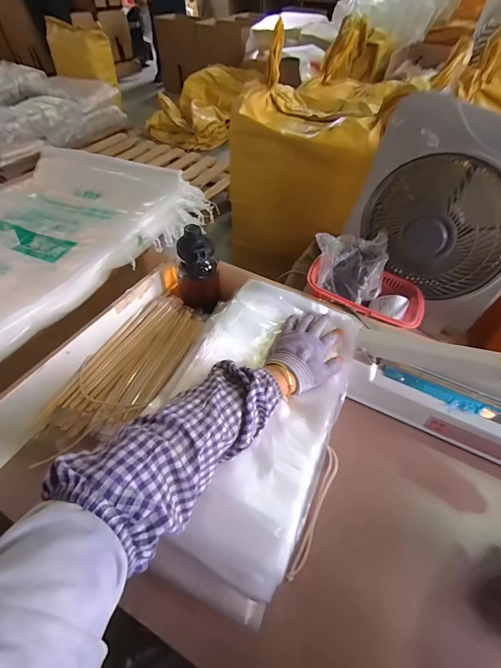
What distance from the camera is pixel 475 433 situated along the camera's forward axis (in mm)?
509

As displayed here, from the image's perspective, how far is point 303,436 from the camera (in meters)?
0.45

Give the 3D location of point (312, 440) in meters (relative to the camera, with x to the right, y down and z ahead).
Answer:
(0.086, 0.146, 0.446)

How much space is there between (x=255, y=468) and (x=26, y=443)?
0.37m

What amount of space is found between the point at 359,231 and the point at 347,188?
19.5cm

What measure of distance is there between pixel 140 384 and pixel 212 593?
0.31m

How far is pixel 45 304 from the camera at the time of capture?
544 millimetres

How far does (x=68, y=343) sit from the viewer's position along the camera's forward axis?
51.5 cm

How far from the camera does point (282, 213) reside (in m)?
0.96

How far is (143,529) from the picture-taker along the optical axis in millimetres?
256

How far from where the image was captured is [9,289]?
0.56 meters

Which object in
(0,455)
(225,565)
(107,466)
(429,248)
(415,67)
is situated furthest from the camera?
(415,67)

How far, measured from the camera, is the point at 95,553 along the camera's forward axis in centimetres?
22.0

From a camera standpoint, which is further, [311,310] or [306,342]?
[311,310]

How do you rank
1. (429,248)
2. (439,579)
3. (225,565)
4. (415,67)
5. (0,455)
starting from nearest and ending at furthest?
(225,565) < (439,579) < (0,455) < (429,248) < (415,67)

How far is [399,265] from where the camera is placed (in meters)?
0.64

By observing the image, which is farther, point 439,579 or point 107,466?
point 439,579

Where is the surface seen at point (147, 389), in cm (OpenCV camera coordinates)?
(-16.8, 9.0, 54.0)

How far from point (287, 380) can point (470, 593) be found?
354 millimetres

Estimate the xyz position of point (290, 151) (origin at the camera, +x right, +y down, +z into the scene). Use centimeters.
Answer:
(10.7, -48.2, 81.9)

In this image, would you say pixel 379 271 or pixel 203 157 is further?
pixel 203 157

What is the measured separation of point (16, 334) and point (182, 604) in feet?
1.55

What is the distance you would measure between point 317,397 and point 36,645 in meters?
0.38
